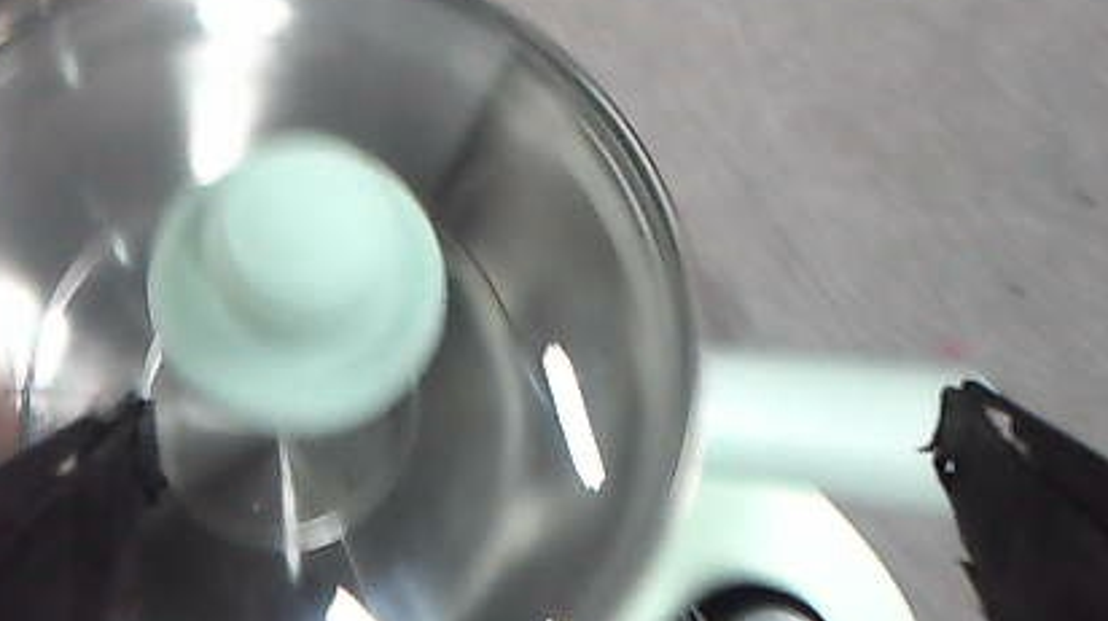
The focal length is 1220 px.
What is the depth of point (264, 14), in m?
0.257
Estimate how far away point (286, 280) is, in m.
0.188
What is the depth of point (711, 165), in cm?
42.8
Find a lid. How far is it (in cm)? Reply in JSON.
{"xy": [270, 184], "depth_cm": 19.2}
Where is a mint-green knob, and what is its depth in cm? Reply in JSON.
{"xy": [294, 272], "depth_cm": 18.8}
